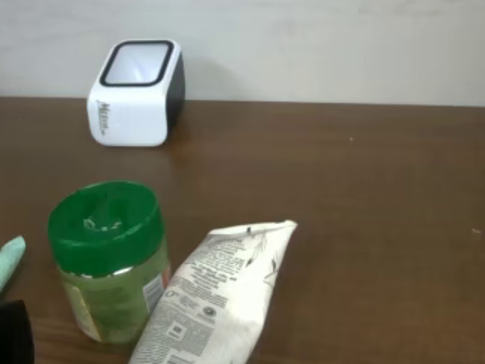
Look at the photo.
| the green lid real width | 62 mm |
